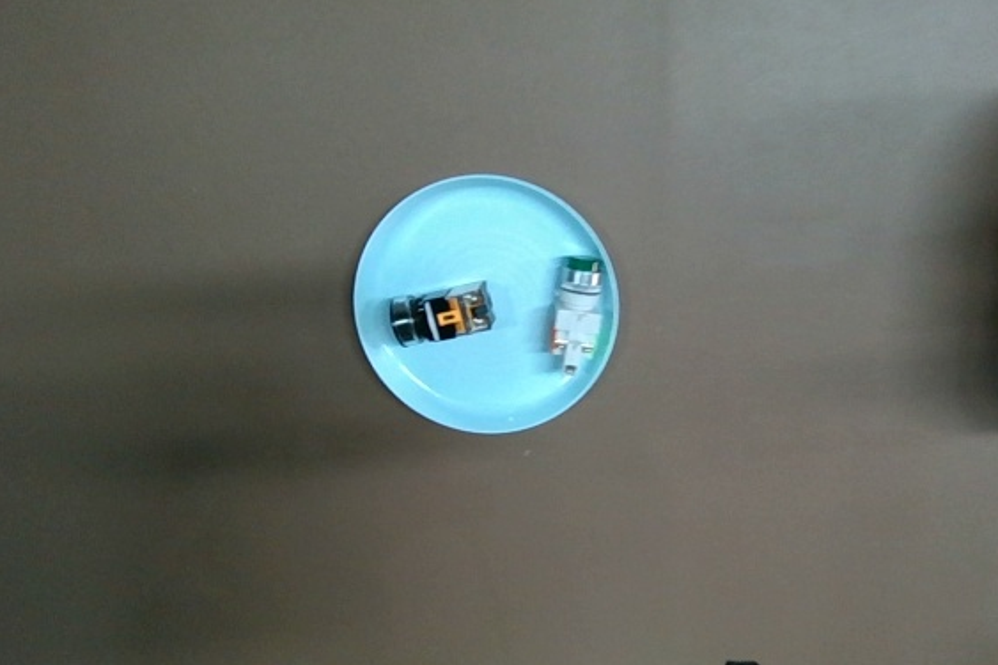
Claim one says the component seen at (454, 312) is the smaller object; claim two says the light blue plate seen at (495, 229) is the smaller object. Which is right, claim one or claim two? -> claim one
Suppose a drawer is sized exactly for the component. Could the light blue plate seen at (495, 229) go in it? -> no
